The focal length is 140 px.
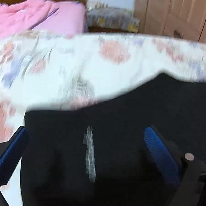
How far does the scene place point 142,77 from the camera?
0.304 m

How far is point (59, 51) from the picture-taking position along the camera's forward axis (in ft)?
1.145

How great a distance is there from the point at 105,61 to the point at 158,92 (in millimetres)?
148

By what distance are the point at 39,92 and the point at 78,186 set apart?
0.626 ft

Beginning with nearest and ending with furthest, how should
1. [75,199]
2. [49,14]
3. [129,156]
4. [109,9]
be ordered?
[75,199] → [129,156] → [49,14] → [109,9]

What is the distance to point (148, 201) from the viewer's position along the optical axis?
5.52 inches

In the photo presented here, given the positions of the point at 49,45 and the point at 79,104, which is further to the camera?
the point at 49,45

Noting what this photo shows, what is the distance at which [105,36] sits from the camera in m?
0.411

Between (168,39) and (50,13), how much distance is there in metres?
0.908

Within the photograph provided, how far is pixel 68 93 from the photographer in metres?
0.262

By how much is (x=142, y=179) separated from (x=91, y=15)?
1394 millimetres

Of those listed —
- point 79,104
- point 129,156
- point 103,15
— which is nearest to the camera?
point 129,156

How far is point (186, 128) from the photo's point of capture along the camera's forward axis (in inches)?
8.36

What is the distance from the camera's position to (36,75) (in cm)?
28.9

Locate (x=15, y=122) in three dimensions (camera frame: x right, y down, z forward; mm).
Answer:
(-149, 37, 212)

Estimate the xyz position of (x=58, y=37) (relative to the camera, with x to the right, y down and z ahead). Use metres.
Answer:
(-0.136, -0.206, 0.399)

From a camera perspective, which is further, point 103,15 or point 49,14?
point 103,15

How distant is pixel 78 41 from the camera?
38.4 cm

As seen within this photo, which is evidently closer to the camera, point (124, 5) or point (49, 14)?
point (49, 14)

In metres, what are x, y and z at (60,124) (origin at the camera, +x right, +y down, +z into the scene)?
(-0.060, 0.032, 0.197)

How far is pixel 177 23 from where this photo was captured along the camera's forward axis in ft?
2.598

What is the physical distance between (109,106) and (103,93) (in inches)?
1.76

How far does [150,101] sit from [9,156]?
227 mm
